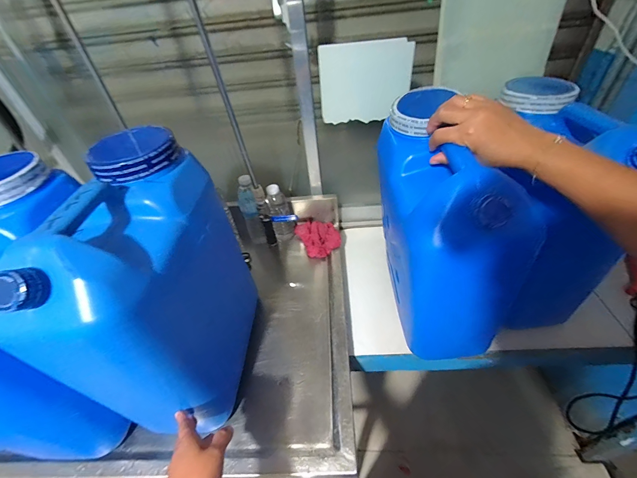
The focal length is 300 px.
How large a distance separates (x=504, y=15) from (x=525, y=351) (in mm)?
674

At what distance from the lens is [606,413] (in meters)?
0.926

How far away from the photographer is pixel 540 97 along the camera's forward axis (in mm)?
507

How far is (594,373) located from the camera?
2.599ft

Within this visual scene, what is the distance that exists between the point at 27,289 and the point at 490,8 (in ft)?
2.765

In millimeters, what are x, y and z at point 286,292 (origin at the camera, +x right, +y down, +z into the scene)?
(-79, 132, 732)

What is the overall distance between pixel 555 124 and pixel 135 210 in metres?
0.668

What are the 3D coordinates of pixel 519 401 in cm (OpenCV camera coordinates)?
(84.0, 68.0, 124.6)

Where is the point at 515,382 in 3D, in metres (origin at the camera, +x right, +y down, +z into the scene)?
(0.841, 0.613, 1.269)

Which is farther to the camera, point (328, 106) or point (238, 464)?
point (328, 106)

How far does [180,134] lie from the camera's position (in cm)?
100.4

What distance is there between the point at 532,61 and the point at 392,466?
53.47 inches

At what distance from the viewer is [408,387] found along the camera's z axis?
1277 mm

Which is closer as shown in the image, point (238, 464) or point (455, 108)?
point (455, 108)

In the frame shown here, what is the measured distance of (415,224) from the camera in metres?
0.379

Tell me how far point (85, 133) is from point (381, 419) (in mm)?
1461

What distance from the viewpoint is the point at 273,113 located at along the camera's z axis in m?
0.884

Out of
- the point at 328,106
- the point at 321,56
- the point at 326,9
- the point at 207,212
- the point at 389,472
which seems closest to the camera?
the point at 207,212

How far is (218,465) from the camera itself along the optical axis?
33.7 centimetres

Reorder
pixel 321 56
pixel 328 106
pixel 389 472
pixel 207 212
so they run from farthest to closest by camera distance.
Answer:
pixel 389 472 → pixel 328 106 → pixel 321 56 → pixel 207 212

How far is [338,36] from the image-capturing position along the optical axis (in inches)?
32.75

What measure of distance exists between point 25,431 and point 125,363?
0.770 ft
